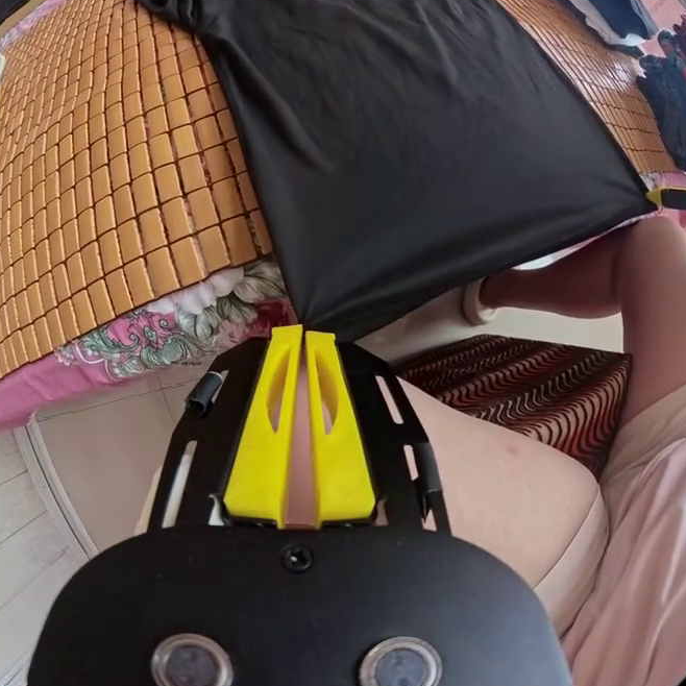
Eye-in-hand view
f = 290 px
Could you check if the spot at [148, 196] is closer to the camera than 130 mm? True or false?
false
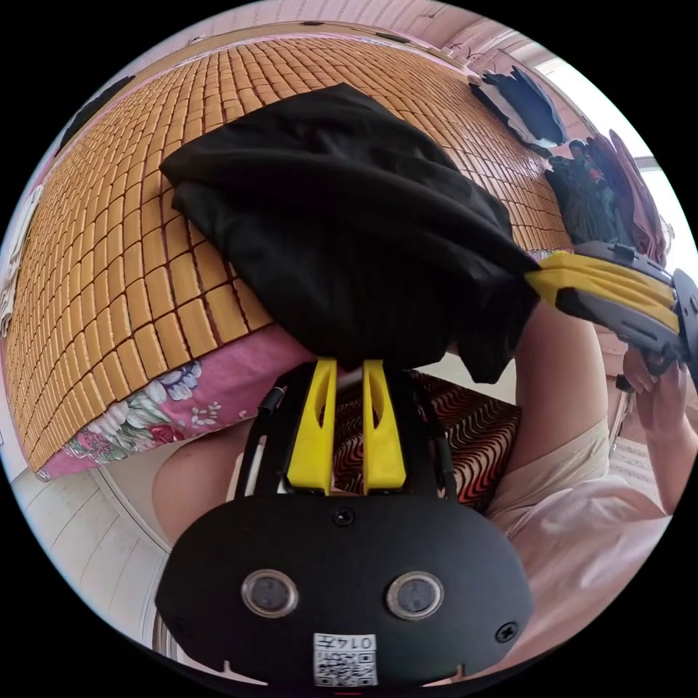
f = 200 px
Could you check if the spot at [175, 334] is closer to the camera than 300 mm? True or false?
true
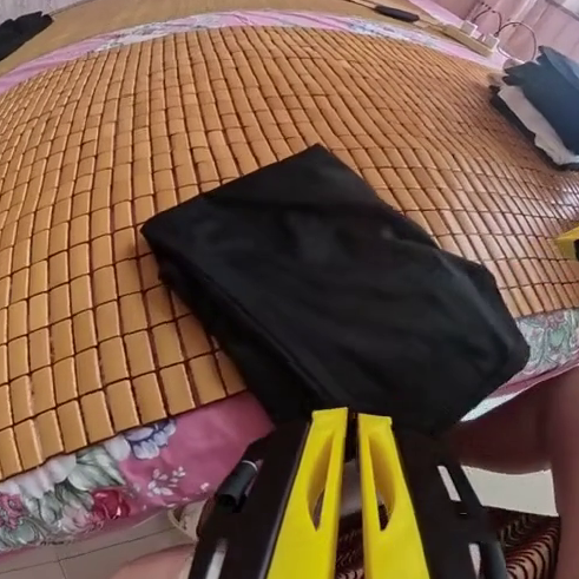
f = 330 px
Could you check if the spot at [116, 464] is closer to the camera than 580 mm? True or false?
true
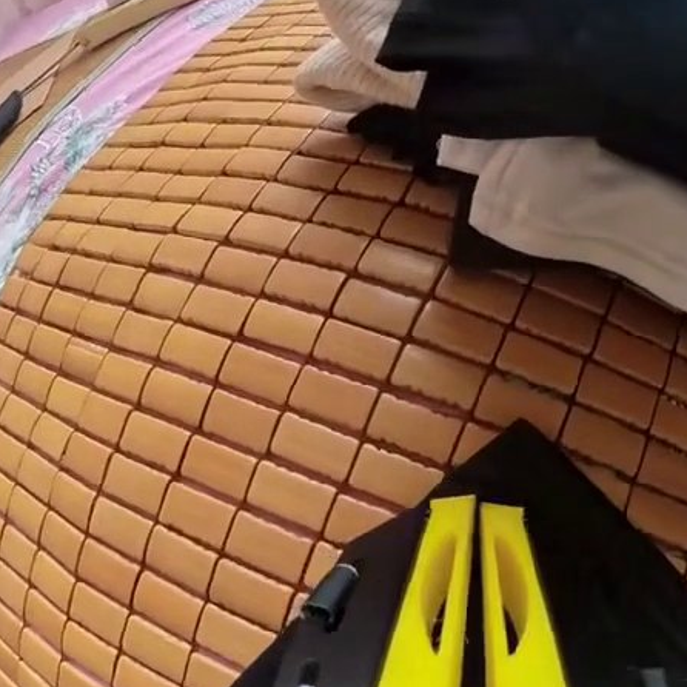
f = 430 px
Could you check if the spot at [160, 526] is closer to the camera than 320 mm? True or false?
true
